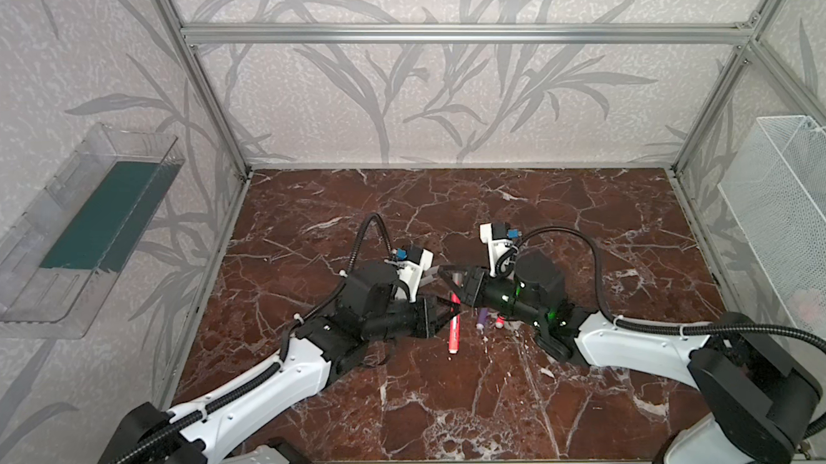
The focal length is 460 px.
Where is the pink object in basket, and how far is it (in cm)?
(807, 310), 74.1 cm
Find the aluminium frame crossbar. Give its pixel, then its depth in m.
(196, 35), 0.953 m
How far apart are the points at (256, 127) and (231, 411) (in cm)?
85.9
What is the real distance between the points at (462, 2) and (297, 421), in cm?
86.8
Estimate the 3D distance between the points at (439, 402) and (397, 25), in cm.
76.0
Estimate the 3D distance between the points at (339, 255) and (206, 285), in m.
0.314
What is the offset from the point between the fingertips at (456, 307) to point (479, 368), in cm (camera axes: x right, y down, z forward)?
4.8, 13.9, 9.5
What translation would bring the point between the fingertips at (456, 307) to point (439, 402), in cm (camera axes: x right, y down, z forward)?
-2.8, 18.9, 5.4
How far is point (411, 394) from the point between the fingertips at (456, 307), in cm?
20.7
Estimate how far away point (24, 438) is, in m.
0.630
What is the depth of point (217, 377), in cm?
88.0
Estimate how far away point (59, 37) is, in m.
0.687
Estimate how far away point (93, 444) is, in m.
0.755
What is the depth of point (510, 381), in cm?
87.7
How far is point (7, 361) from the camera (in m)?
0.609
